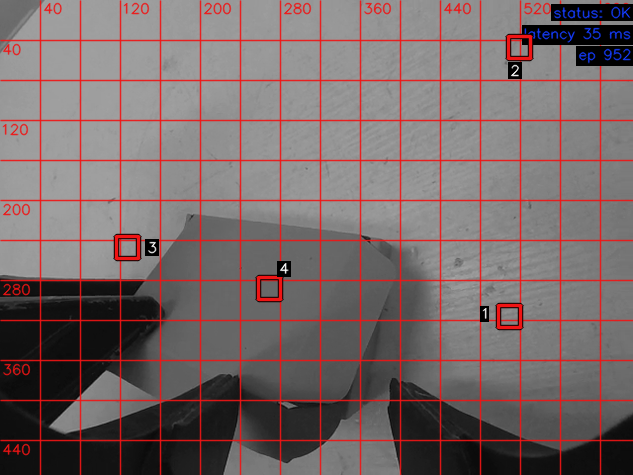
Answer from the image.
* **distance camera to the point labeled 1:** 0.154 m
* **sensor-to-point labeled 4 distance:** 0.175 m
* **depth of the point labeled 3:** 0.305 m
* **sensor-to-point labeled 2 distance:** 0.168 m
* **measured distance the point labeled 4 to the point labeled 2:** 0.153 m
